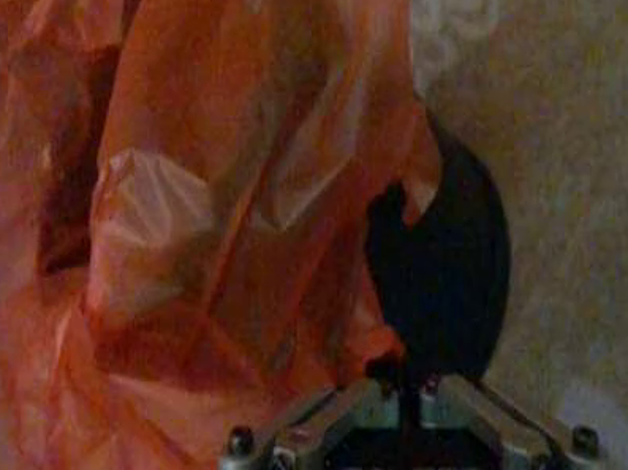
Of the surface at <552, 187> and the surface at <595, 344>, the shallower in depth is the surface at <595, 344>.
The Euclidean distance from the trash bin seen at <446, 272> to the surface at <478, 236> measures 36 millimeters.
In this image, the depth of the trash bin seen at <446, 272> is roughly 389 millimeters.
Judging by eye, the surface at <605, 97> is 380 millimeters from the camera.
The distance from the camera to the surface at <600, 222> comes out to 358 millimeters.
